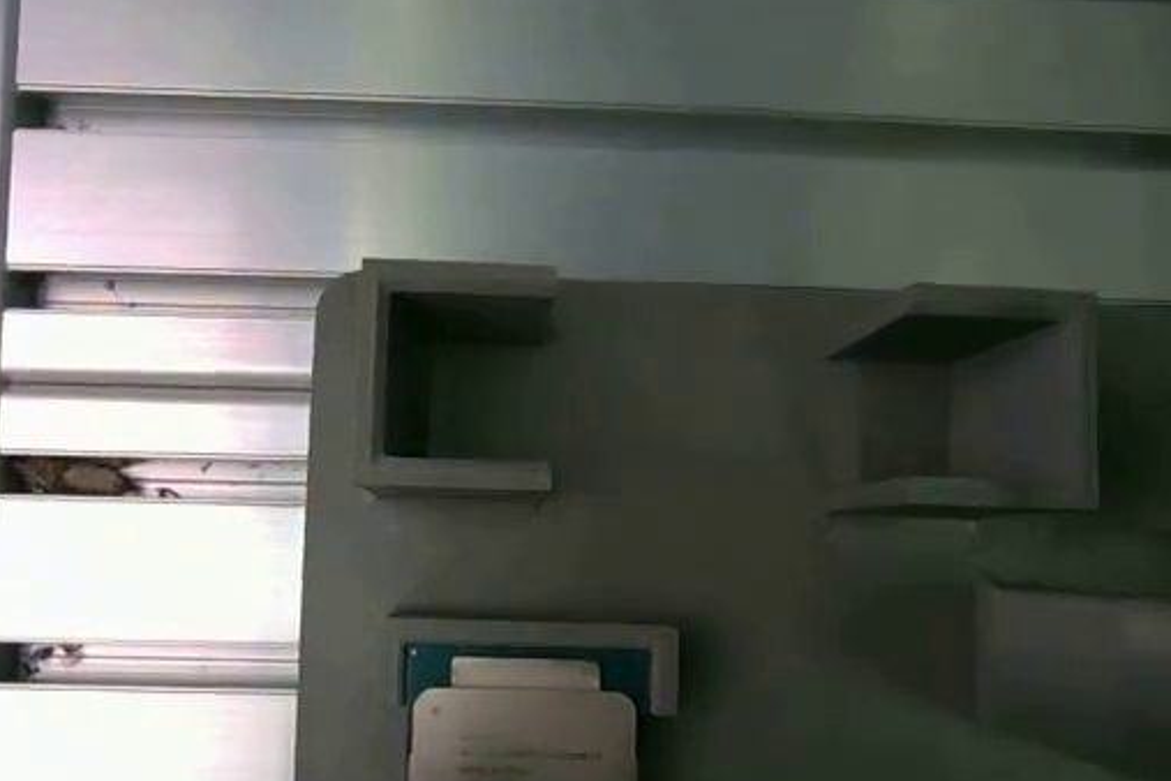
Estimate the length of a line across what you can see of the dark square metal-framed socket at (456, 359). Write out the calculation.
Actual size ≈ 3.9 cm
Opposite edges: (456, 264), (456, 493)
Apparent size = 493 - 264 = 229 px
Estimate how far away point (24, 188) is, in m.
0.197
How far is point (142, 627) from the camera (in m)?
0.193
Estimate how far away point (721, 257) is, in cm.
20.0
